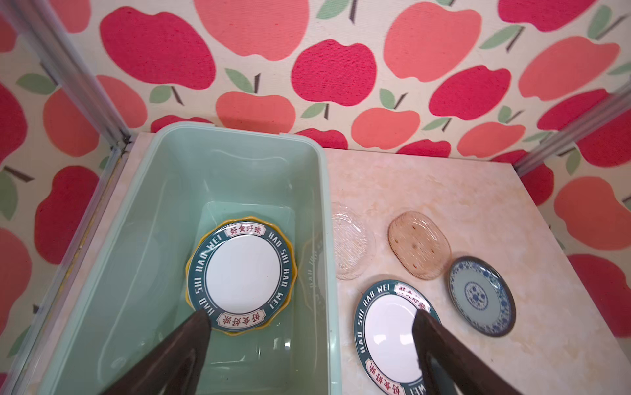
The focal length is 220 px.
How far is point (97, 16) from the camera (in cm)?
36.3
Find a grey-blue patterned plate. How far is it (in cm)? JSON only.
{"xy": [483, 301], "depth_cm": 48.3}
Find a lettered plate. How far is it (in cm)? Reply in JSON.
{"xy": [242, 270], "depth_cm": 41.3}
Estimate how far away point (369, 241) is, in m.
0.51
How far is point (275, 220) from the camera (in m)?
0.49
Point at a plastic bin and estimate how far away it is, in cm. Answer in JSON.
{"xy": [213, 174], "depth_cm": 41.1}
